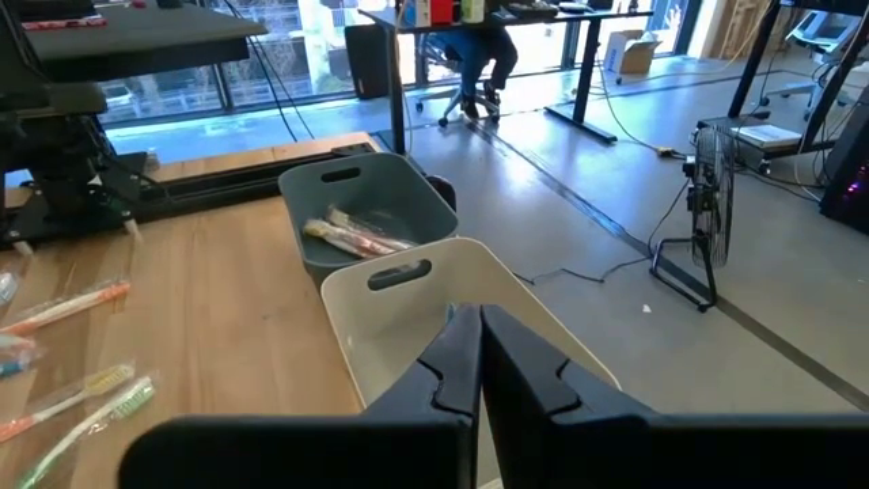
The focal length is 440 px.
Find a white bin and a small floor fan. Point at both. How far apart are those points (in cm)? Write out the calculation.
White bin: at (469, 277), depth ≈ 38.7 cm
Small floor fan: at (710, 169), depth ≈ 160.1 cm
Offset in the image plane ≈ 100.8 cm
Depth offset = 160.1 - 38.7 = 121.4 cm
Distance = √(offset in the image plane² + depth offset²) = √(100.8² + 121.4²) = 157.8 cm
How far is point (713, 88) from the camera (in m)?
3.894
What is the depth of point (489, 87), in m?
3.138
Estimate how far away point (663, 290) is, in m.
1.729
